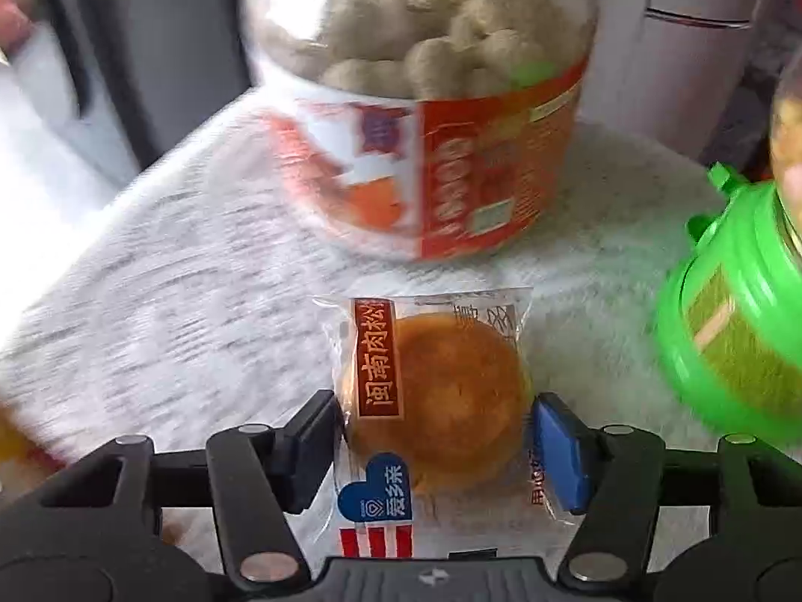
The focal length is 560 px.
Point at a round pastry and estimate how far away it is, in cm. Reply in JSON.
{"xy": [465, 396], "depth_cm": 12.9}
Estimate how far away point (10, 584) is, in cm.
4.2
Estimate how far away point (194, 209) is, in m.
0.213
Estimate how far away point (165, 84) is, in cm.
62.1
